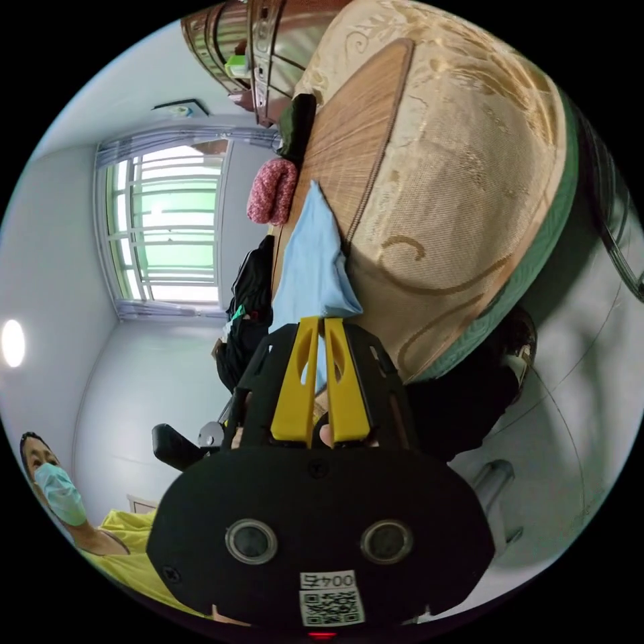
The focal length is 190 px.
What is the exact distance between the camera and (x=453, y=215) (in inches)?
5.51

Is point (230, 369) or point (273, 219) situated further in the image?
point (230, 369)

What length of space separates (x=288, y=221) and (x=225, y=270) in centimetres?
245.9

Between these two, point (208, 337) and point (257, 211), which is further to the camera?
point (208, 337)

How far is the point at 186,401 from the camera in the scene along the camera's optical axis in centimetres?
177.5

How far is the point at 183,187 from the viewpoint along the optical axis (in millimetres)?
1648

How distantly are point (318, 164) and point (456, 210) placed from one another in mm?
456

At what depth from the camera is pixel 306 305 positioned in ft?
1.256

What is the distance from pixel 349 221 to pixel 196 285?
11.373ft

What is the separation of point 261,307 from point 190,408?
5.460 ft

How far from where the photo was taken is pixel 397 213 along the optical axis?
0.538 ft

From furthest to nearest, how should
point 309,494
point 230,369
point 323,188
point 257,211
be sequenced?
point 230,369 > point 257,211 > point 323,188 > point 309,494

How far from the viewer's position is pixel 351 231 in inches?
9.06

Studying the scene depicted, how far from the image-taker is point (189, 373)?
6.948 ft

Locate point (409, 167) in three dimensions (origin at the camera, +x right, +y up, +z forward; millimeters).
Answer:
(87, 159, 134)

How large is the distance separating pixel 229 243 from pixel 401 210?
2902 millimetres

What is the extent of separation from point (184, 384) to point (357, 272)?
2636mm

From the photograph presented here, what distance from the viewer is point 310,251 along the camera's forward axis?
36.5 centimetres

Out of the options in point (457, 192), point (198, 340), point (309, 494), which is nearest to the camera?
point (309, 494)

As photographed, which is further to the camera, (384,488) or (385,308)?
(385,308)

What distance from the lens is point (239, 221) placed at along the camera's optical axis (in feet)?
7.258

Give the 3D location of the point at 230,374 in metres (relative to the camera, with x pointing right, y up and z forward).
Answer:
(-0.591, -0.310, 1.081)

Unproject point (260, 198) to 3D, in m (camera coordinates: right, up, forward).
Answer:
(-0.268, 0.548, 0.666)
